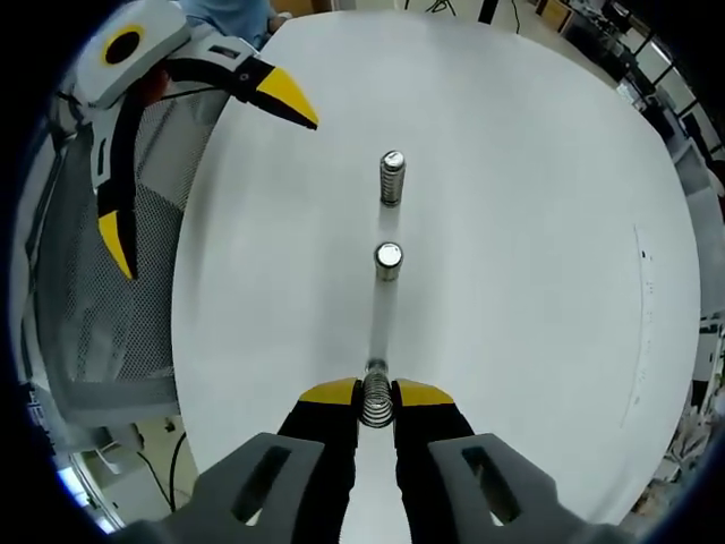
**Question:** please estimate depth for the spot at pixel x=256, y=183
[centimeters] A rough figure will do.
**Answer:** 19 centimeters.

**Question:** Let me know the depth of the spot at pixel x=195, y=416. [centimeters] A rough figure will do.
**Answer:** 16 centimeters.

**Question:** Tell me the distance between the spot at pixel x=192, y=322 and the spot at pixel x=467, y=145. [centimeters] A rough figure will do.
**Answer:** 31 centimeters.

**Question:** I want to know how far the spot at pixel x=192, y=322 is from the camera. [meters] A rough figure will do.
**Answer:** 0.18 meters.

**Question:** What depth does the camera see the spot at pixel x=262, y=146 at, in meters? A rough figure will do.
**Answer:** 0.19 meters.

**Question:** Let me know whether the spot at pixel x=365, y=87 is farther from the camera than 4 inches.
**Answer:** Yes.

